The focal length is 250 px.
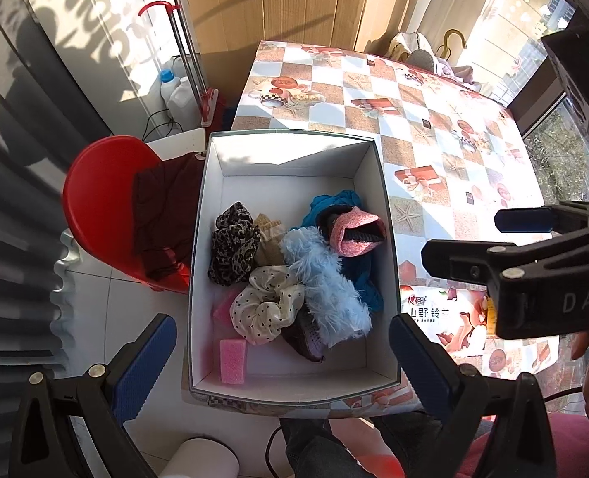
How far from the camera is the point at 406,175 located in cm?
39.2

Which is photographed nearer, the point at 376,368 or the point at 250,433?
the point at 376,368

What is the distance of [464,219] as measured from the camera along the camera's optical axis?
377mm

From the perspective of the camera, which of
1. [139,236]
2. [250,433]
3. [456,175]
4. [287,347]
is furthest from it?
[250,433]

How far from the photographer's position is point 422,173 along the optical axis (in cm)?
39.7

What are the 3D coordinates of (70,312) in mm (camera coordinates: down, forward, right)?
(309, 729, -947)

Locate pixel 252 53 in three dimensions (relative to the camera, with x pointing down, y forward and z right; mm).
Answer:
(-675, 734, -143)

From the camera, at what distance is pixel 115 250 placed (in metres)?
0.485

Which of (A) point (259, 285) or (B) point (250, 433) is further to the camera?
(B) point (250, 433)

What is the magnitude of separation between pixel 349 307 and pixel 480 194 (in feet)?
1.292

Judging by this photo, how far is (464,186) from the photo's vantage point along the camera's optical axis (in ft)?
1.311

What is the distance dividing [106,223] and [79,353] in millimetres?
744

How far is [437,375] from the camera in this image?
2.62 inches

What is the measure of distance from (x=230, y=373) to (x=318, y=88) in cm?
49.7

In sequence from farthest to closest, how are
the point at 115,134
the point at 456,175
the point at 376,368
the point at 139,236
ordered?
the point at 115,134, the point at 139,236, the point at 456,175, the point at 376,368

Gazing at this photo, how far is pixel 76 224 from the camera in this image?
1.211 feet

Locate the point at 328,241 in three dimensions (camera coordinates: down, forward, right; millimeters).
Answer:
(3, 267, 36)

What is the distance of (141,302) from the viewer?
0.800 metres

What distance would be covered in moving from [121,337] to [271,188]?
0.858m

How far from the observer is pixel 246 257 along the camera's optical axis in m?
0.262

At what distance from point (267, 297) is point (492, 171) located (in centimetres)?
53.5

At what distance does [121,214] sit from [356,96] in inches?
23.15

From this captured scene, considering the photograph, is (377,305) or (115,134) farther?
(115,134)
